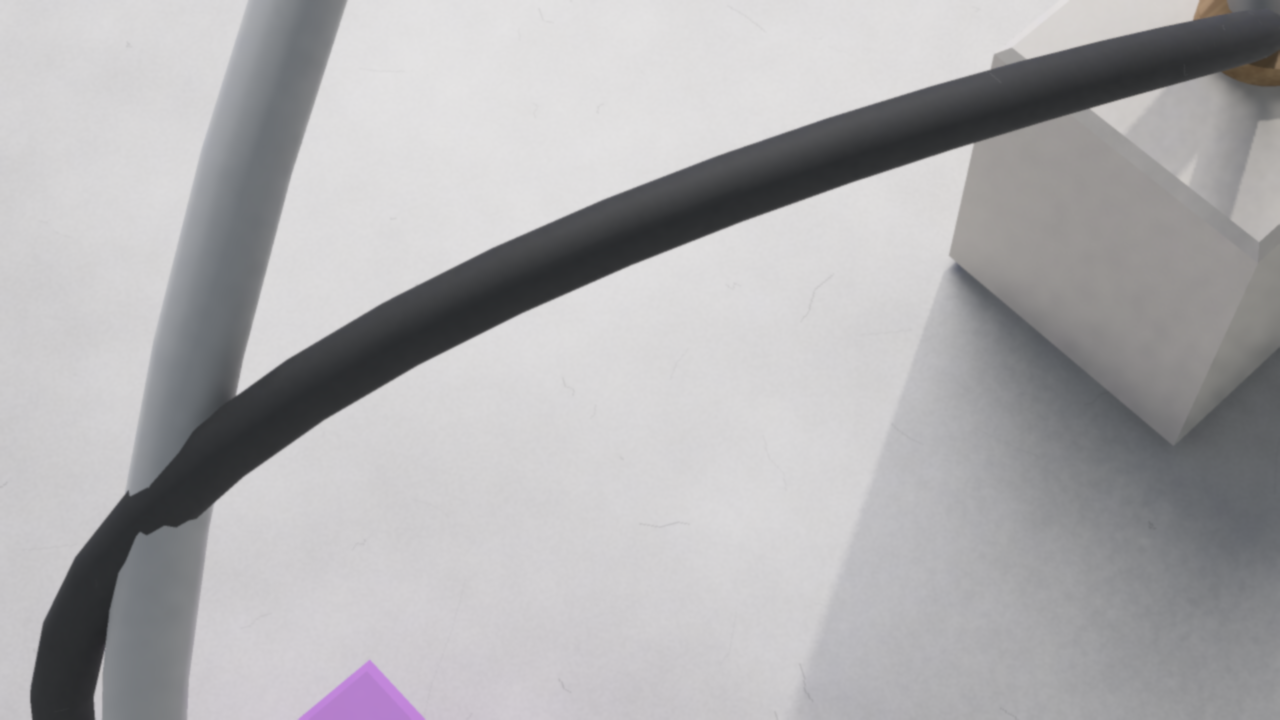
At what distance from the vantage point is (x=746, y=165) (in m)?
0.242

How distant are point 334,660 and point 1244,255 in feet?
0.576

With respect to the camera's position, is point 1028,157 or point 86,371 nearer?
point 1028,157

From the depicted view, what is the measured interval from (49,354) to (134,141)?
5.2 cm

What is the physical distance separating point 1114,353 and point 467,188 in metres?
0.135

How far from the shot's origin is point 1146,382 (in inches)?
16.08

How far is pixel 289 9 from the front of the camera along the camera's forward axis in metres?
0.234

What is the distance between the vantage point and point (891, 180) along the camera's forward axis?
17.63 inches

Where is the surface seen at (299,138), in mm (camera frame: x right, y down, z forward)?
(-37, -24, 240)

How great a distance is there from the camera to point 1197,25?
0.297 m

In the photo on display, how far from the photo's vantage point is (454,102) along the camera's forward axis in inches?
18.03

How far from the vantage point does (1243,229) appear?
35.8 cm

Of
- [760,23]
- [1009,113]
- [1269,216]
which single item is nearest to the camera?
[1009,113]

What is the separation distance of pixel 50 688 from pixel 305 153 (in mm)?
202

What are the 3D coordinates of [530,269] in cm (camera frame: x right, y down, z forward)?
(-1.2, -1.0, 23.6)

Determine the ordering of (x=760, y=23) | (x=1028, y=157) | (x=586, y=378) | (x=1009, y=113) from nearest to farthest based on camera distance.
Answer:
(x=1009, y=113)
(x=1028, y=157)
(x=586, y=378)
(x=760, y=23)

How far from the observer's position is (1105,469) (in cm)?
41.5

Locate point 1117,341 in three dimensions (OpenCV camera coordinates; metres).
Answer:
(0.089, -0.003, 0.407)

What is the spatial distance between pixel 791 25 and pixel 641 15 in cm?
3.2

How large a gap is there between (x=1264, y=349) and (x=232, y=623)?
0.201m

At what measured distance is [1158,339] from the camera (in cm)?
39.6

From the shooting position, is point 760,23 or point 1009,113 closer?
point 1009,113

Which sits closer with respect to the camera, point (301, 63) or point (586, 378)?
point (301, 63)
